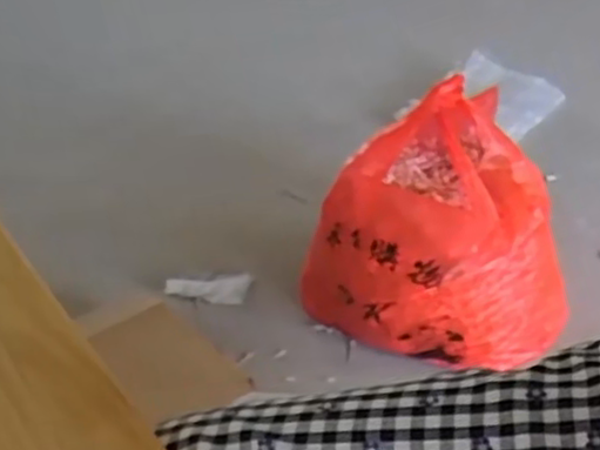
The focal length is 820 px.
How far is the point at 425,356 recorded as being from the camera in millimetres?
1167

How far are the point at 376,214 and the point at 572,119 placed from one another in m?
1.017

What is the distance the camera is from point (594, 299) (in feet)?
4.159

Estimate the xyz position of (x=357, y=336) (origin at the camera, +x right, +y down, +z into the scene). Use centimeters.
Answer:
(9.1, 17.1, 124.8)

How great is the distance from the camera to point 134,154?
199.0 centimetres

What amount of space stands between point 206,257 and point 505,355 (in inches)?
28.67

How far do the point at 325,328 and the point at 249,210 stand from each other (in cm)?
49.1

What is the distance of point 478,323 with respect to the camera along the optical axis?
112.4 centimetres

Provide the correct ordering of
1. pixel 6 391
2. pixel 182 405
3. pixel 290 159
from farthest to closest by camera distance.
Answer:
pixel 290 159 > pixel 182 405 > pixel 6 391

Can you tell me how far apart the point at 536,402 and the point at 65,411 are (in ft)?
0.838

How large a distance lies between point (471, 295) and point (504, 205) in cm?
13.7

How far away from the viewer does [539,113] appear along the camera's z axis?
6.152 feet

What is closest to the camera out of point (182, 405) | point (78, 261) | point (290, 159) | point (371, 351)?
point (182, 405)

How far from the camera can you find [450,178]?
124.5 cm

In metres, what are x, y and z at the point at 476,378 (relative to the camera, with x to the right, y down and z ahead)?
(0.094, 0.082, 0.423)

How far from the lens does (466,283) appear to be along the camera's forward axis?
1.090 meters

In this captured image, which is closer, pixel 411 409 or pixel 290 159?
pixel 411 409

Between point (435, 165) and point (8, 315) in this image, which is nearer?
point (8, 315)

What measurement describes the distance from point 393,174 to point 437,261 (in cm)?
21.7

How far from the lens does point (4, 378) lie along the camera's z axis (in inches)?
19.94

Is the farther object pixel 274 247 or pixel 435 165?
pixel 274 247

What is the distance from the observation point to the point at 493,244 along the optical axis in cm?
107.6

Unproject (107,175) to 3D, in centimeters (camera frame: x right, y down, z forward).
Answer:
(-41.7, -10.9, 192.4)
